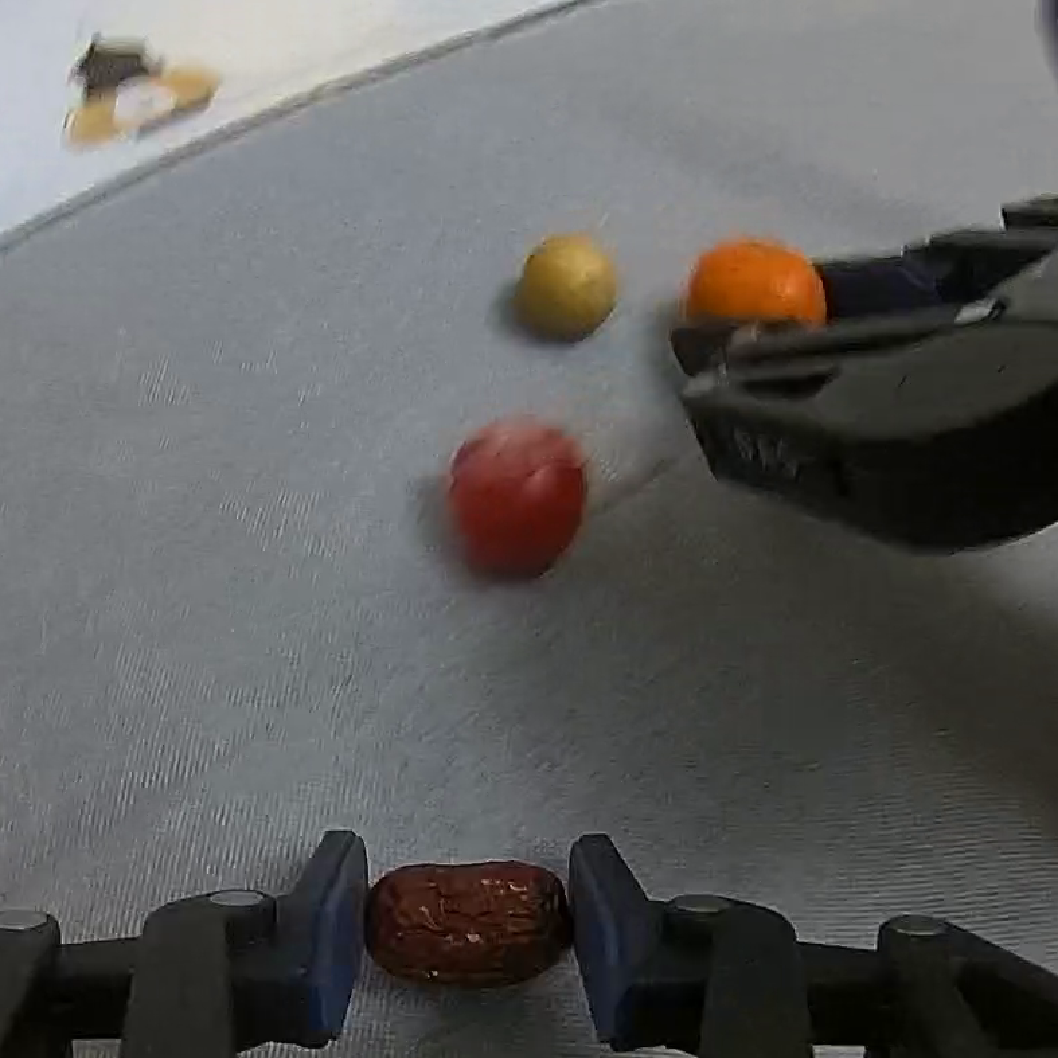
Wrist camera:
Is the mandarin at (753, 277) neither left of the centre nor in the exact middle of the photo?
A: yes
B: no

A

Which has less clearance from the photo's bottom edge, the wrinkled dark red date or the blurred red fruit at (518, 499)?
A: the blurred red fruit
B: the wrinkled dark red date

B

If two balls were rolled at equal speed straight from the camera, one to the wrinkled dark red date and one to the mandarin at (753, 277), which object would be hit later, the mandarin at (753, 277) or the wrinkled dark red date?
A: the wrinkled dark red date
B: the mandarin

B

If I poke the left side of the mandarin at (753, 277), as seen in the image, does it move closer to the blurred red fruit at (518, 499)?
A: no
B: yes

A

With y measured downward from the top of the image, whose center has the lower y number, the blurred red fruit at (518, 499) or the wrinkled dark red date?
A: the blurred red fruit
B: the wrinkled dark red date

A

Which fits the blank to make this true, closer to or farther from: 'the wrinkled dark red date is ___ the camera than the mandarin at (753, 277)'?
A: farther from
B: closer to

B

